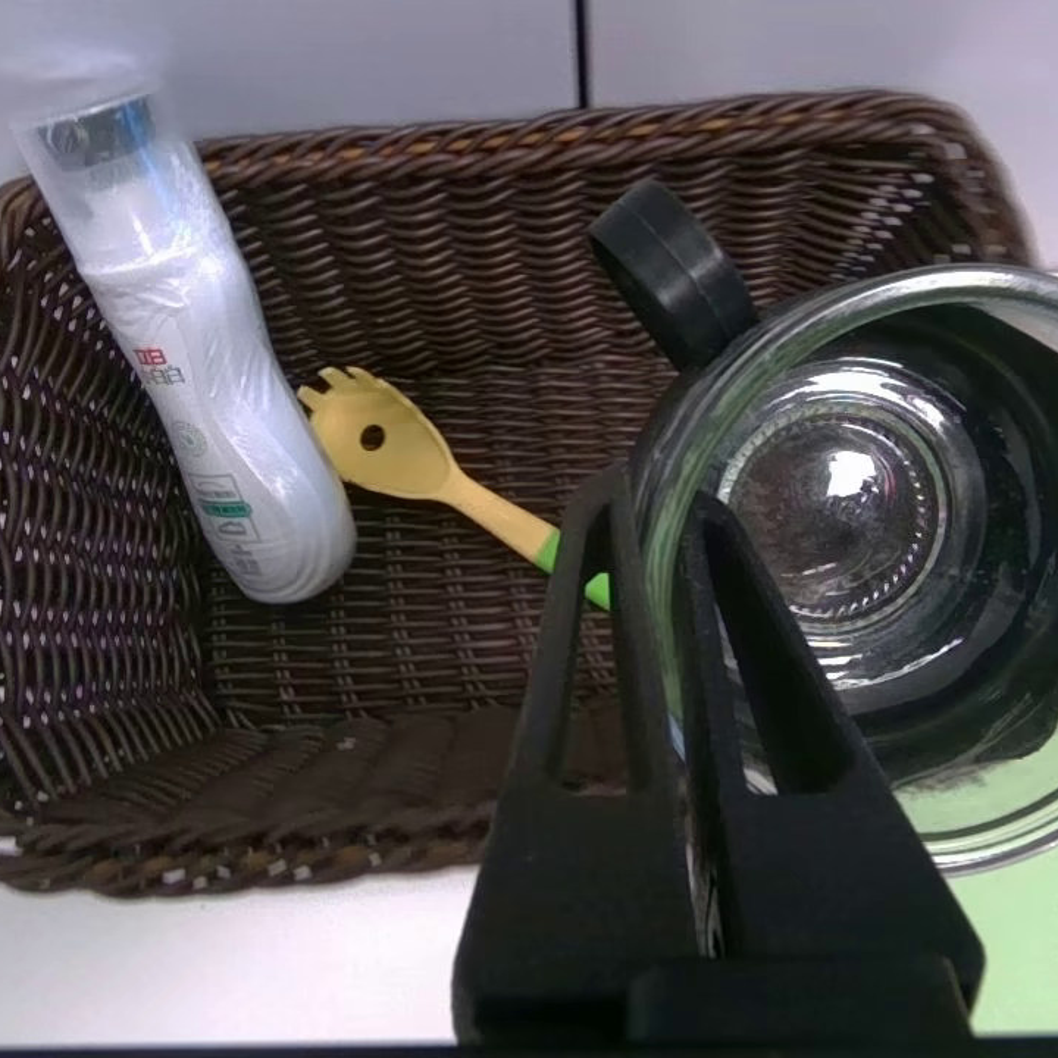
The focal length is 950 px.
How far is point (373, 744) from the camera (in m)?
0.297
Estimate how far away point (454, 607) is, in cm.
33.3
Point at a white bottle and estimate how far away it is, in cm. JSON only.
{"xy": [112, 156], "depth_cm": 23.9}
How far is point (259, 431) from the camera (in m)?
0.277
